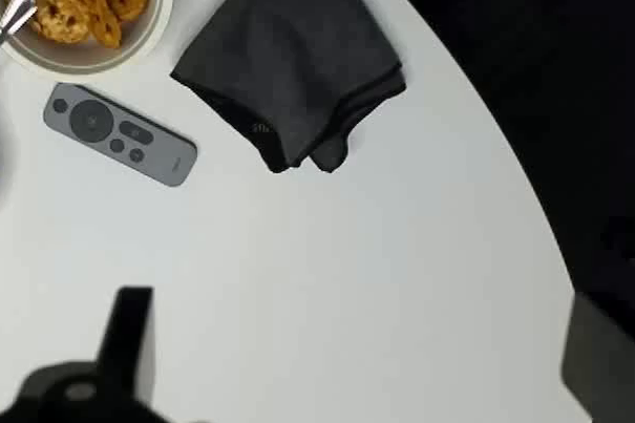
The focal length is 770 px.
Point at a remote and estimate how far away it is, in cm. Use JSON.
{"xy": [82, 115], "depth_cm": 68.0}
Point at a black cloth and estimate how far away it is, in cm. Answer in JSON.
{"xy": [292, 65], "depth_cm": 65.0}
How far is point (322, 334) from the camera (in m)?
0.783
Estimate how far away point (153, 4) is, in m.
0.608
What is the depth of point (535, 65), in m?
1.454
